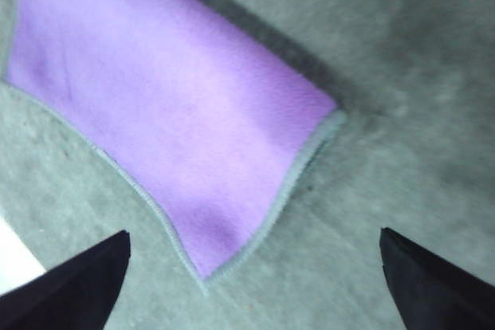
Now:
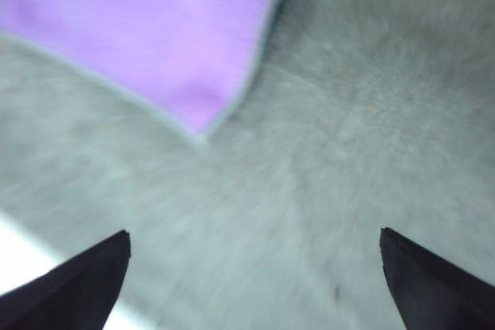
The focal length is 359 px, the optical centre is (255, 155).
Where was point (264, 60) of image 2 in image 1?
[294, 199]
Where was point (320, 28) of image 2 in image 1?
[369, 183]
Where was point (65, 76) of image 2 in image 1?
[85, 149]
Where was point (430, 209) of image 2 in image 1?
out of view
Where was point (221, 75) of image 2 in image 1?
[241, 207]
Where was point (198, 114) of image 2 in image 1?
[211, 244]
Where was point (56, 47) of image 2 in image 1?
[75, 122]
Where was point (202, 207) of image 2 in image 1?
[212, 322]
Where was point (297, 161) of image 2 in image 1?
[321, 319]
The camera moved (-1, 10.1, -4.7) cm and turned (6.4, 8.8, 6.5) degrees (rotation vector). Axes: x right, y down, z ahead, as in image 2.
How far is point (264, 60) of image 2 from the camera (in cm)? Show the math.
In image 1: (294, 199)
Lens distortion: small
With the camera's turn undone = (294, 199) rotated by (-6.4, -8.8, -6.5) degrees = (246, 238)
Disparity in y = 238 - 60 = 178 px
Pixels from centre = 238 - 155 = 83 px
Depth = (focal length × move down - pixels from centre × move ahead) / disparity = (359 × 10.1 - 83 × (-4.7)) / 178 = (3625.9 - (-390.1)) / 178 = 4016 / 178 = 22.6 cm
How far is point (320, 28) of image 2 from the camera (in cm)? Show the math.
In image 1: (369, 183)
Lens distortion: small
With the camera's turn undone = (369, 183) rotated by (-6.4, -8.8, -6.5) degrees = (316, 212)
Disparity in y = 212 - 28 = 184 px
Pixels from centre = 212 - 155 = 57 px
Depth = (focal length × move down - pixels from centre × move ahead) / disparity = (359 × 10.1 - 57 × (-4.7)) / 184 = (3625.9 - (-267.9)) / 184 = 3893.8 / 184 = 21.2 cm
